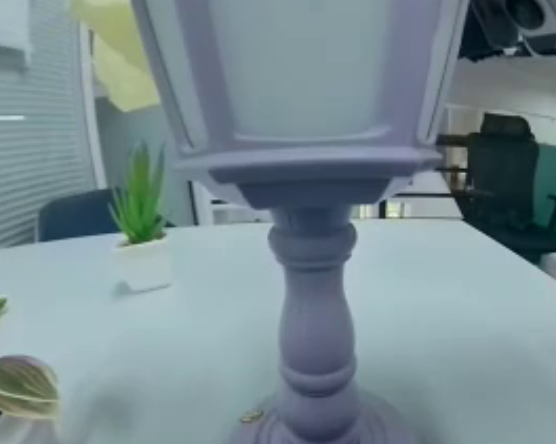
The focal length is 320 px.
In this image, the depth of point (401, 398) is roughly 130 millimetres.
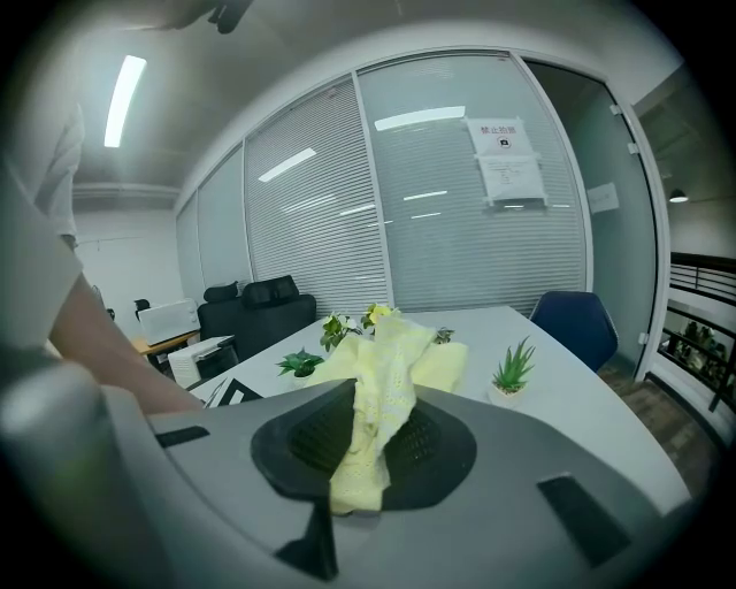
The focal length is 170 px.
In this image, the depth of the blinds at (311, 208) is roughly 995 millimetres.
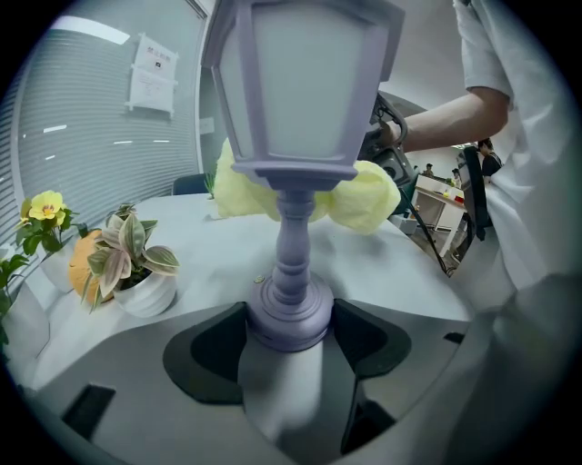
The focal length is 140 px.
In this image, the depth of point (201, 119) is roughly 1333 millimetres.
